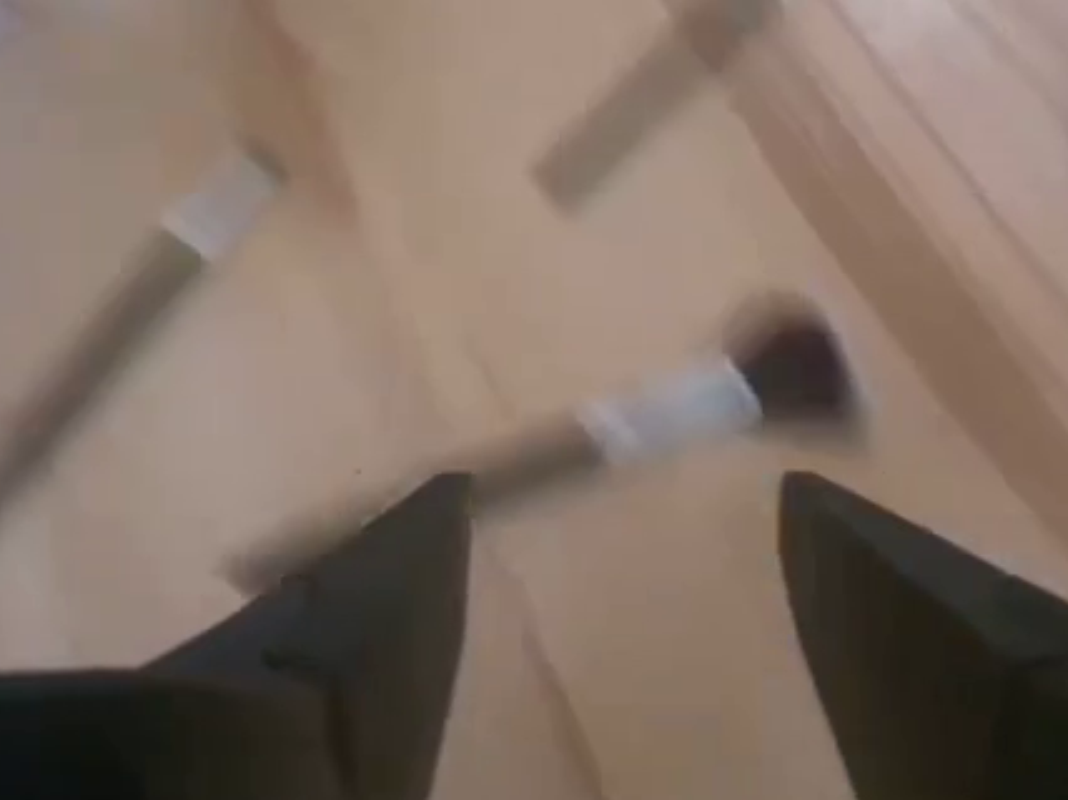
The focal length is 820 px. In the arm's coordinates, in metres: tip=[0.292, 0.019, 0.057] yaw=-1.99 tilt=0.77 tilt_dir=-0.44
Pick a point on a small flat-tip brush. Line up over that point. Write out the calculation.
Small flat-tip brush: pixel (780, 379)
Going straight down, the gripper lands at: (596, 596)
Error right in the image ≈ 0.048 m
Error up in the image ≈ 0.053 m
Image right, in the arm's axes = (cos(yaw), sin(yaw)) = (cos(-1.99), sin(-1.99)) = (-0.407, -0.913)
Image up, in the arm's axes = (-sin(yaw), cos(yaw)) = (0.913, -0.407)
Move = error right × image right + error up × image up = 0.048 × (-0.407, -0.913) + 0.053 × (0.913, -0.407) = (0.029, -0.065) m
New position = tip + move = (0.292, 0.019) + (0.029, -0.065) = (0.321, -0.046) m
Length of the move = √(0.029² + (-0.065)²) = 0.071 m
Lined up before the move (within 0.02 m)? 0.071 ≥ 0.02, so no
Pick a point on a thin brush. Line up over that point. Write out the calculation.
Thin brush: pixel (214, 216)
Going straight down, the gripper lands at: (596, 596)
Error right in the image ≈ -0.101 m
Error up in the image ≈ 0.097 m
Image right, in the arm's axes = (cos(yaw), sin(yaw)) = (cos(-1.99), sin(-1.99)) = (-0.407, -0.913)
Image up, in the arm's axes = (-sin(yaw), cos(yaw)) = (0.913, -0.407)
Move = error right × image right + error up × image up = -0.101 × (-0.407, -0.913) + 0.097 × (0.913, -0.407) = (0.130, 0.053) m
New position = tip + move = (0.292, 0.019) + (0.130, 0.053) = (0.422, 0.072) m
Length of the move = √(0.130² + 0.053²) = 0.140 m
Lined up before the move (within 0.02 m)? 0.140 ≥ 0.02, so no
